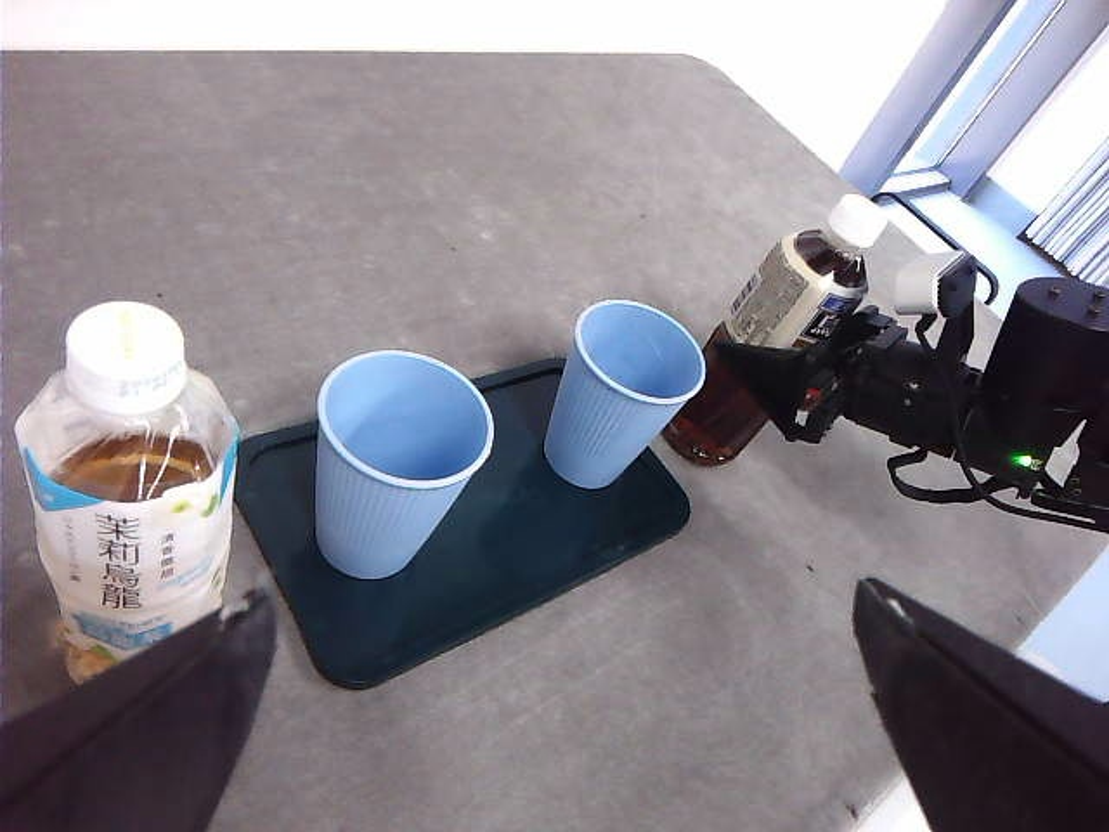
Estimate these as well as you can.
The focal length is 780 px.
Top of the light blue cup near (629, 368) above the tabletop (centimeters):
11
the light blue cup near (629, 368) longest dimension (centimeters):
12
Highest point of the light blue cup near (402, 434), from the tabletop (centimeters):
11
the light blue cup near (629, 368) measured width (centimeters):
7
